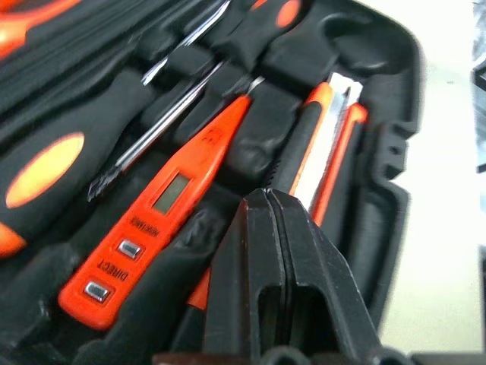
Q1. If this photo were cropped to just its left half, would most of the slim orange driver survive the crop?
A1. yes

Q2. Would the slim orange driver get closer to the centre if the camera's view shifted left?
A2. yes

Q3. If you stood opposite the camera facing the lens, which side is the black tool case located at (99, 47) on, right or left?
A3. right

